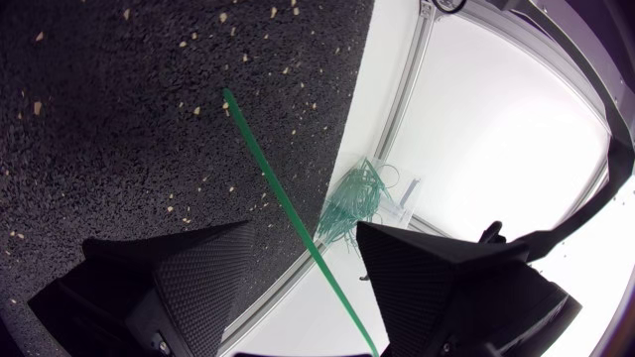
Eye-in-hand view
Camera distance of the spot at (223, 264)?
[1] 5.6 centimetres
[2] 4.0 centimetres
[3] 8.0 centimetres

3

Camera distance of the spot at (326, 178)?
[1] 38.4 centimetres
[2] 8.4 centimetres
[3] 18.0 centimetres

1

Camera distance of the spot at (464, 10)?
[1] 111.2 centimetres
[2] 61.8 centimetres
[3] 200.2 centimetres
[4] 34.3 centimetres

4

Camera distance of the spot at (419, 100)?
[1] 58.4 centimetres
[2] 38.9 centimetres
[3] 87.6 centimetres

1

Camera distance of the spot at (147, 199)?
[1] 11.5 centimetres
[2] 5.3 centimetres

1

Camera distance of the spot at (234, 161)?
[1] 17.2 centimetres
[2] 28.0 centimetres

1

